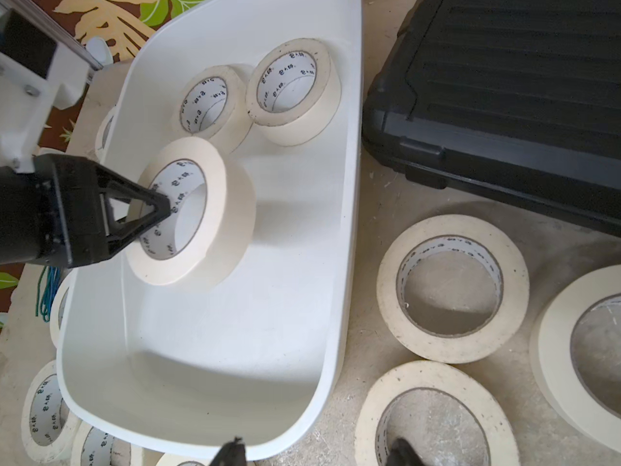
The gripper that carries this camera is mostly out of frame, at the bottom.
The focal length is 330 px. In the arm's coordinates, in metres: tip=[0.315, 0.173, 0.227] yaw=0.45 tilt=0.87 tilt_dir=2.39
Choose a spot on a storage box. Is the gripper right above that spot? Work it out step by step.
Storage box: at (202, 365)
Where the gripper would land: (410, 415)
Offset right in the picture ≈ -0.230 m
Offset up in the picture ≈ 0.042 m
Picture right, in the arm's axes = (cos(yaw), sin(yaw)) = (cos(0.45), sin(0.45)) = (0.900, 0.435)
Picture up, in the arm's axes = (-sin(yaw), cos(yaw)) = (-0.435, 0.900)
Move = offset right × picture right + offset up × picture up = -0.230 × (0.900, 0.435) + 0.042 × (-0.435, 0.900) = (-0.225, -0.062) m
Goal = tip + move = (0.315, 0.173) + (-0.225, -0.062) = (0.090, 0.111) m
Distance to move = √((-0.225)² + (-0.062)²) = 0.233 m
Lined up (within 0.02 m)? 0.233 ≥ 0.02, so no
